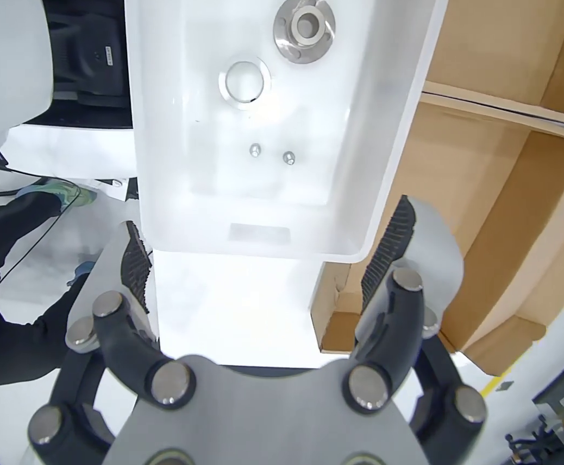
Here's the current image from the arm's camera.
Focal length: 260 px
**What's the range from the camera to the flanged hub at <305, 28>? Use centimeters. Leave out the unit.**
20.4

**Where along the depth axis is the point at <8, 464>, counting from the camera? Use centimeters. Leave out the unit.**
235.3

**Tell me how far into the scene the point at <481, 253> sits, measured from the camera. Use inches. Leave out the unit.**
14.1

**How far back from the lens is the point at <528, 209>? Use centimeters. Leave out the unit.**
29.9

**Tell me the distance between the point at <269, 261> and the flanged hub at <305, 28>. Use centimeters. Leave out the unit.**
26.7

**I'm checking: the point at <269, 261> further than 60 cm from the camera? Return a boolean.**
false

